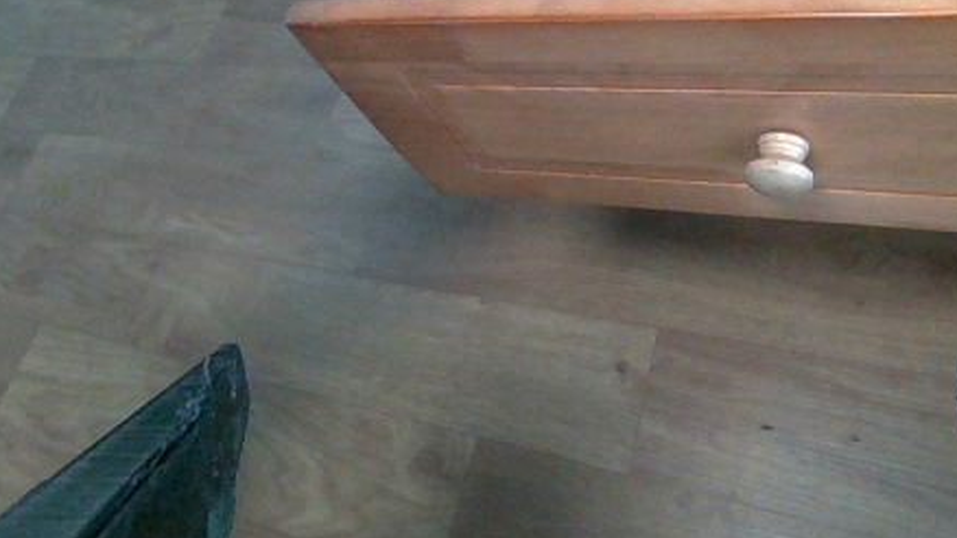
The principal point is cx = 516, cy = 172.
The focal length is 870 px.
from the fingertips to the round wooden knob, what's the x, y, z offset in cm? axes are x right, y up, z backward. [8.4, 2.2, -21.0]
